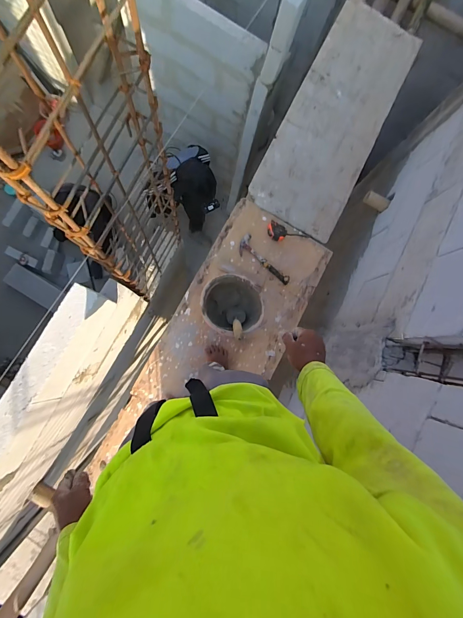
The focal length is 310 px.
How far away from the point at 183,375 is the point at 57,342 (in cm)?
58.4

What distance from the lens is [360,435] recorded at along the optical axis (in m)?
0.38

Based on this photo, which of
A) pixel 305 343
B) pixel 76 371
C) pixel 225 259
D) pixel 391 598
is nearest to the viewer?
pixel 391 598

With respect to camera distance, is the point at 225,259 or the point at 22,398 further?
the point at 225,259

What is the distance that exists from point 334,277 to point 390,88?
100.2 cm

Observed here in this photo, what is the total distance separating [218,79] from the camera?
2.01m

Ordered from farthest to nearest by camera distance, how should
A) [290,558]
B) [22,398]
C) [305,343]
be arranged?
[22,398]
[305,343]
[290,558]

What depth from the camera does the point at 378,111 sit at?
1.57 m

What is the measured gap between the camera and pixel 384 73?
1616mm

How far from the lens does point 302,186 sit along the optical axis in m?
1.47

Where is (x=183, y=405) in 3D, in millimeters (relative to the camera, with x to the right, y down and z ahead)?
(-73, 146, 469)

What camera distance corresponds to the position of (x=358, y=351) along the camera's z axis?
1.08 m

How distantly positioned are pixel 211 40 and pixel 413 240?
5.453ft

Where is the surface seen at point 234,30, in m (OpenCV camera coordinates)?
(0.016, -1.524, 1.691)

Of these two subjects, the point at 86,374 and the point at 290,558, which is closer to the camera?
the point at 290,558

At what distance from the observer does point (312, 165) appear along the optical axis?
1.48 meters

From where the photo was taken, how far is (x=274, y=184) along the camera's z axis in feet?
4.73

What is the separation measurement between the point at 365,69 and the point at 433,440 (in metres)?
1.82

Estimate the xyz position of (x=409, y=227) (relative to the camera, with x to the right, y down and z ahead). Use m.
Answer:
(0.695, -0.317, 1.204)

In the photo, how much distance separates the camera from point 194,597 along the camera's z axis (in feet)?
0.57

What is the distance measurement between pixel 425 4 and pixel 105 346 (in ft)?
8.34

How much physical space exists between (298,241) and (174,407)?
1.14 metres

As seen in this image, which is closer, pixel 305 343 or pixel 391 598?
pixel 391 598
